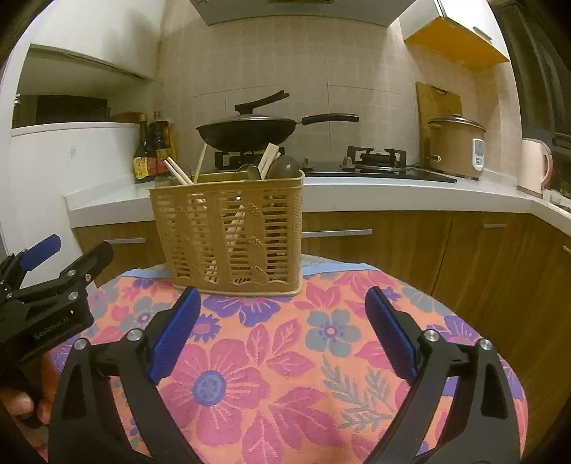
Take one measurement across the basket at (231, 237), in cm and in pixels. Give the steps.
Real size ≈ 16.2 cm
Opposite edges: (226, 172), (228, 294)
Size in the image = √((228 − 226)² + (294 − 172)²) = 122 px
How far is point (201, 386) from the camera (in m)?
0.148
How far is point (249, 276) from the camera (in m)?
0.261
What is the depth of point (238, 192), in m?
0.217
